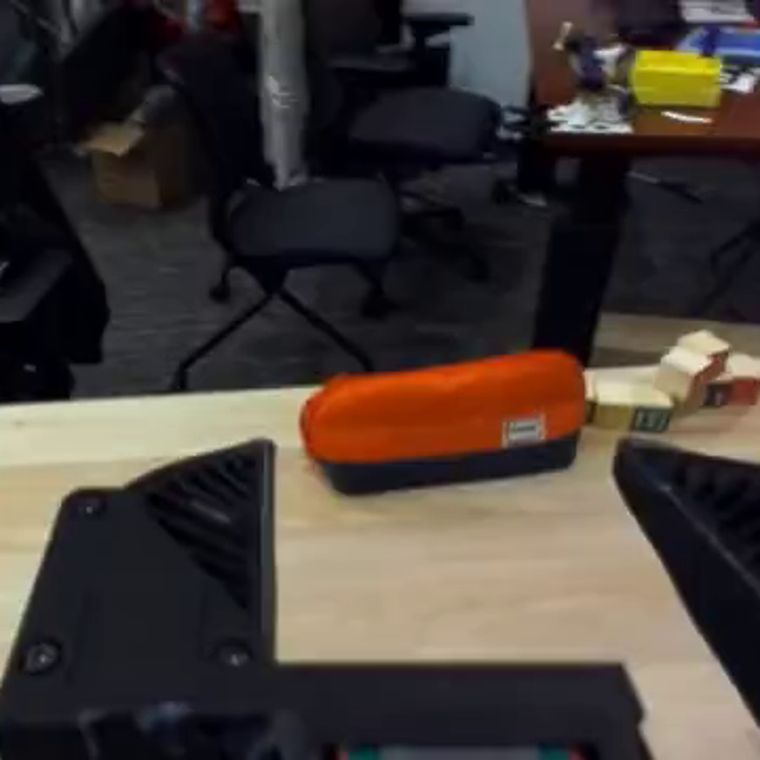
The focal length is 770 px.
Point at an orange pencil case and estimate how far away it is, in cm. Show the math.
Pixel: (476, 421)
Opposite edges: (305, 441), (584, 406)
Size in pixels = √((584 - 305)² + (441 - 406)²) = 281 px
Physical size ≈ 23.0 cm
Depth = focal length × physical size / size in pixels = 770 × 23.0 / 281 = 63.0 cm
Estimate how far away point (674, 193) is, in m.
2.843
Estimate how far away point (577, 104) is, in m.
1.547
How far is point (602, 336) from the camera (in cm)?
206.2
